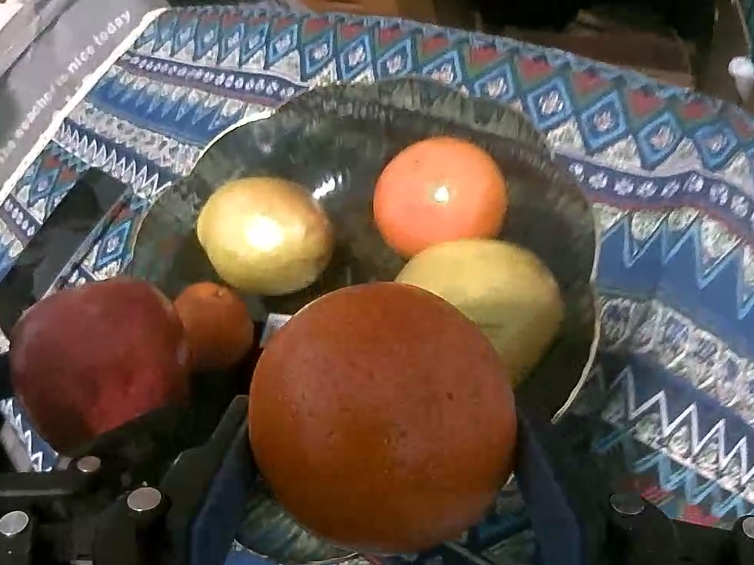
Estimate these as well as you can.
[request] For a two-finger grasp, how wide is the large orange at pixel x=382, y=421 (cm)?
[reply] 5.8
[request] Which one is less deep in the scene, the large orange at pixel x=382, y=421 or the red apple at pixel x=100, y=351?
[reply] large orange
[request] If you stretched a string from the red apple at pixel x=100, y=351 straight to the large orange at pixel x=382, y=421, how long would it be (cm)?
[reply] 9.7
